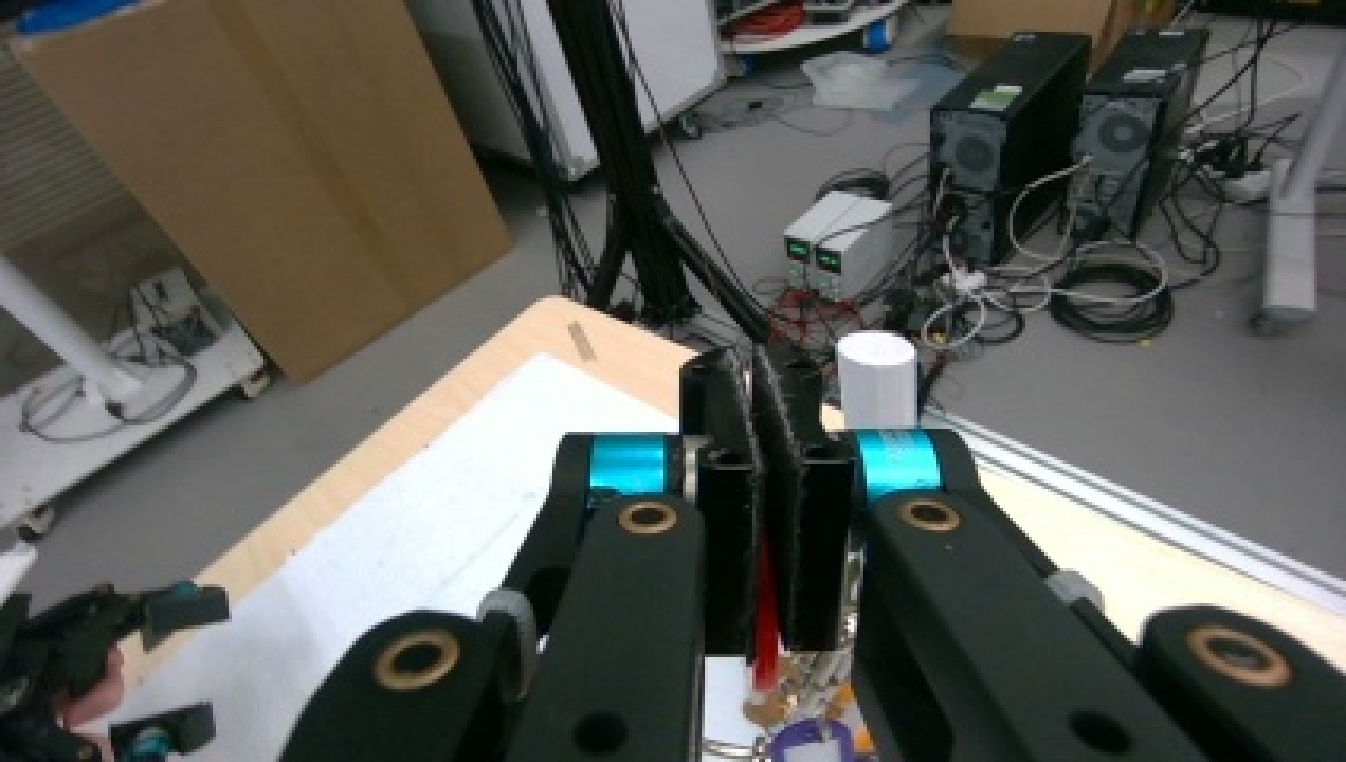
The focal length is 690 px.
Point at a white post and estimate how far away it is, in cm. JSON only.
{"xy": [877, 376], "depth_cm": 17.5}
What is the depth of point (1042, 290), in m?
1.412
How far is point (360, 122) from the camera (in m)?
1.698
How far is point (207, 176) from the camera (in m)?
1.529
